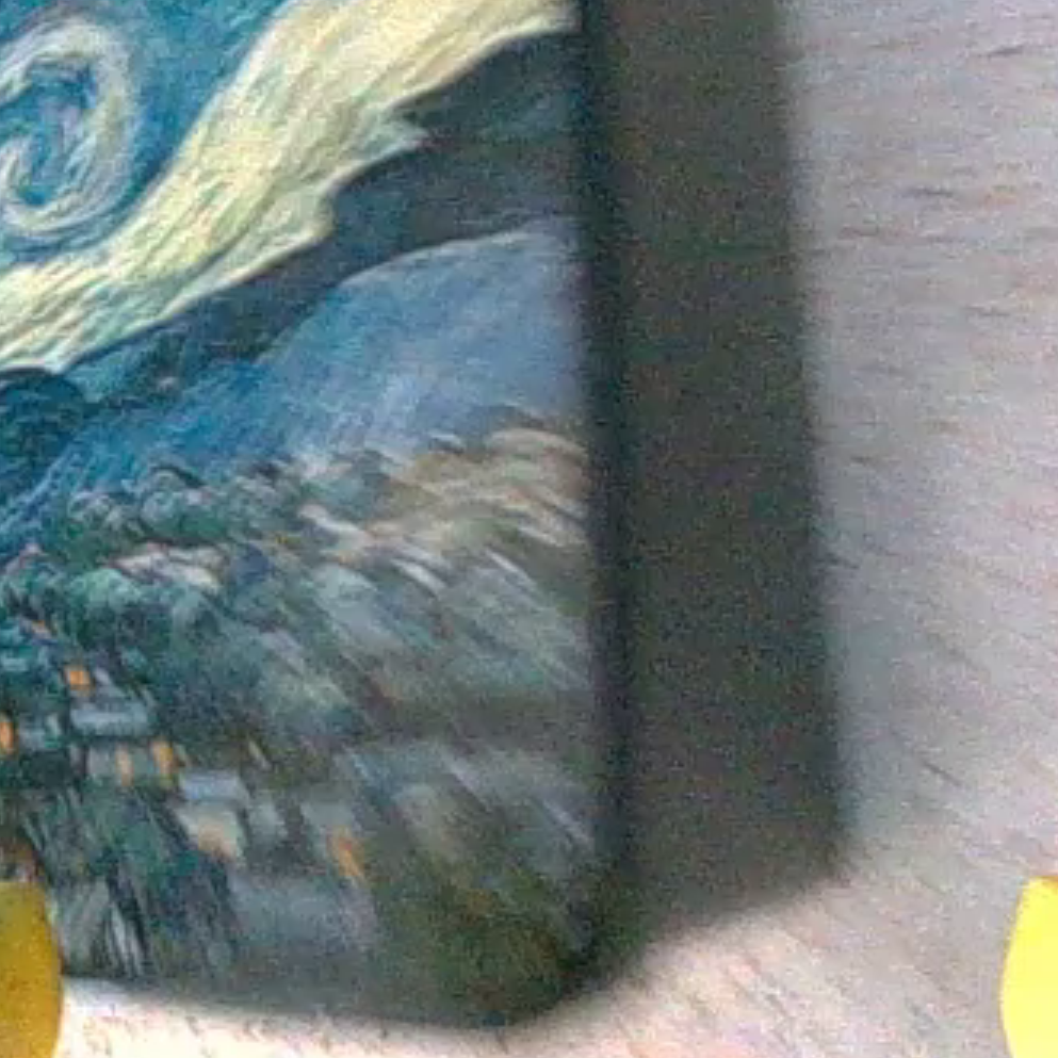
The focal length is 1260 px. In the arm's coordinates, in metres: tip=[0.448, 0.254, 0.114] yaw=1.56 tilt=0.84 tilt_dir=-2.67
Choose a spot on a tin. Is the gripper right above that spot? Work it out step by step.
Tin: at (123, 340)
Where the gripper would land: (604, 928)
Error right in the picture ≈ -0.058 m
Error up in the picture ≈ 0.063 m
Picture right, in the arm's axes = (cos(yaw), sin(yaw)) = (cos(1.56), sin(1.56)) = (0.011, 1.000)
Picture up, in the arm's axes = (-sin(yaw), cos(yaw)) = (-1.000, 0.011)
Move = error right × picture right + error up × picture up = -0.058 × (0.011, 1.000) + 0.063 × (-1.000, 0.011) = (-0.064, -0.057) m
New position = tip + move = (0.448, 0.254) + (-0.064, -0.057) = (0.384, 0.197) m
Distance to move = √((-0.064)² + (-0.057)²) = 0.086 m
Lined up (within 0.02 m)? 0.086 ≥ 0.02, so no
